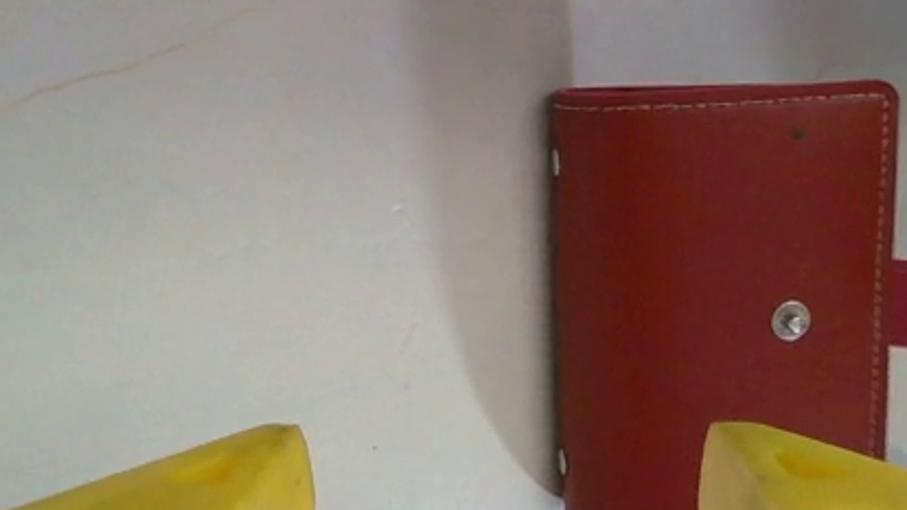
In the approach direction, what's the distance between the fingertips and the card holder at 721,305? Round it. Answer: 9 cm
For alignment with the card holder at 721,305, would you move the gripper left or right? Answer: right
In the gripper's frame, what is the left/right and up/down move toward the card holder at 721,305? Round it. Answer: right 5 cm / down 4 cm
